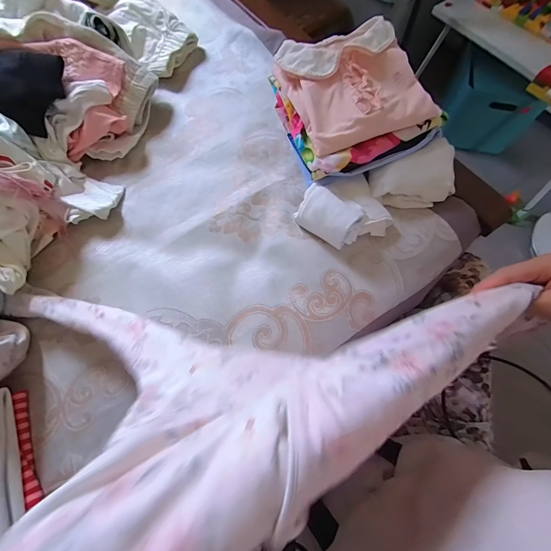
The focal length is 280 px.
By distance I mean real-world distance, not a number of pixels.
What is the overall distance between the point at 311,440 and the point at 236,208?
385mm

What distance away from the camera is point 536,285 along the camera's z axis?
0.885 ft

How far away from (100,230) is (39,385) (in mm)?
251

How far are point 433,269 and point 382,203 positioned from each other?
131 millimetres

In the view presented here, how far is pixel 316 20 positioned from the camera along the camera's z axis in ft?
3.204

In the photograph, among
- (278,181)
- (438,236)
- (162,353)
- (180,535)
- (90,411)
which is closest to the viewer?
(180,535)

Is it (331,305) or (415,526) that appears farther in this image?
(331,305)

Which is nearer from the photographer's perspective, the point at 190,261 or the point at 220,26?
the point at 190,261

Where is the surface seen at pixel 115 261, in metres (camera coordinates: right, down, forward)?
(-0.261, -0.022, 0.462)

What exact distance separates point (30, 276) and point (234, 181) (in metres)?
0.368

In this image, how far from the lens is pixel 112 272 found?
454 mm

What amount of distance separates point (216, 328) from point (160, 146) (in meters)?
0.373

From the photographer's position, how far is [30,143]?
0.475 m

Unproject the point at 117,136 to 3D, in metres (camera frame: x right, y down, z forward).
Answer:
(-0.299, -0.264, 0.536)

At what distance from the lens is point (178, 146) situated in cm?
53.6

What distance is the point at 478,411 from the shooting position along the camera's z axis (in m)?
0.440

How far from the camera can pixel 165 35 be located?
592 millimetres

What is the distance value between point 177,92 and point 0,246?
0.431 meters

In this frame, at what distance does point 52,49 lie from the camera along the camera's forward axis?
0.486 m

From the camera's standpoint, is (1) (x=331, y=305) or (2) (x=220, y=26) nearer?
(1) (x=331, y=305)

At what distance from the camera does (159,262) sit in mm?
456

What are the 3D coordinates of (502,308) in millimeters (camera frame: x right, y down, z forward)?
(202, 29, 251)

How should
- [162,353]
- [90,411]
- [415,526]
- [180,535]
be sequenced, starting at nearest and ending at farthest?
[180,535] → [415,526] → [162,353] → [90,411]
